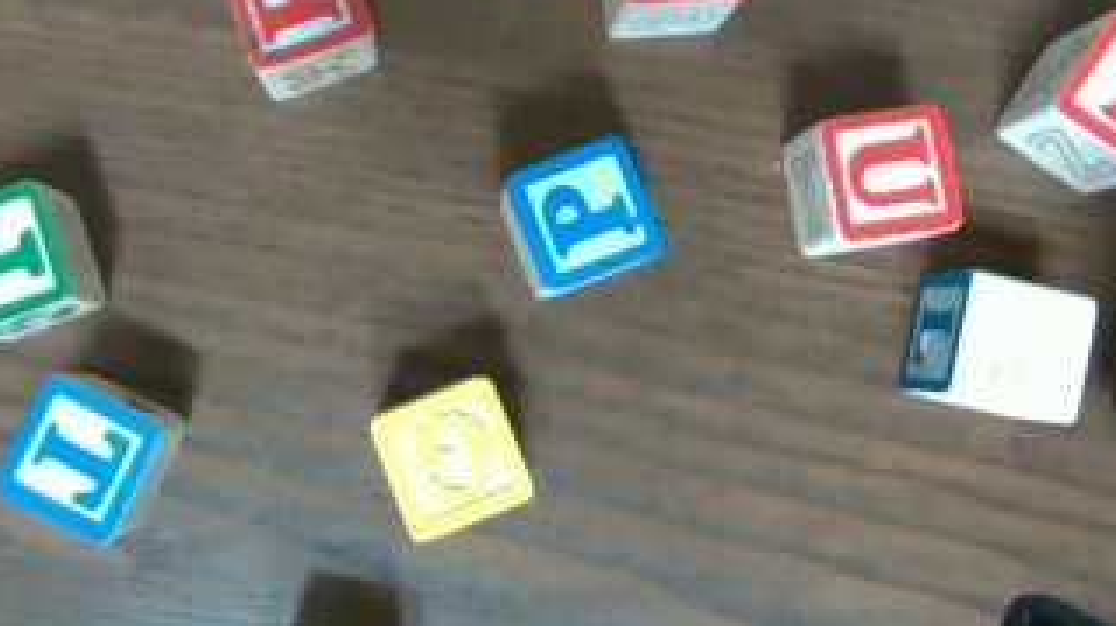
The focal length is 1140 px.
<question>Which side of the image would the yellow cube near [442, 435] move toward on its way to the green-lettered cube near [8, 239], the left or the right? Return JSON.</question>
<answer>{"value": "left"}</answer>
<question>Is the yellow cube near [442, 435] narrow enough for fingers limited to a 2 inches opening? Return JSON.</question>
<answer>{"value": true}</answer>
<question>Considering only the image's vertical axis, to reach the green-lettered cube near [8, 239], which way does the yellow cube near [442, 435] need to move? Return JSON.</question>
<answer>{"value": "up"}</answer>
